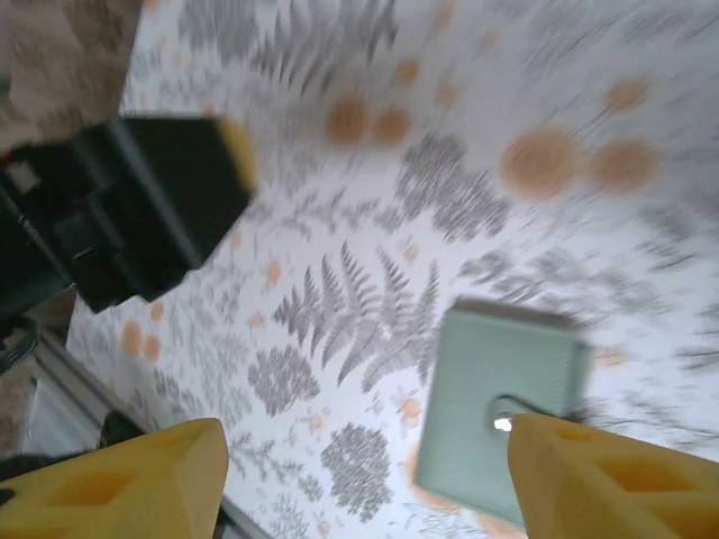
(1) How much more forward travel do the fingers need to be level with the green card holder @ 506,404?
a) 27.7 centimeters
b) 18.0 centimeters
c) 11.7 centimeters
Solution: c) 11.7 centimeters
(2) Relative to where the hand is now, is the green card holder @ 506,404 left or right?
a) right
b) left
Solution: a) right
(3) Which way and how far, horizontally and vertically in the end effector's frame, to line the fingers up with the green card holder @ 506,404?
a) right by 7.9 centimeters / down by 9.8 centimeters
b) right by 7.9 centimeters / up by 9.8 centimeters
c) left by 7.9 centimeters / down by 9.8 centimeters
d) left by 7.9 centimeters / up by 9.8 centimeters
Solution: a) right by 7.9 centimeters / down by 9.8 centimeters
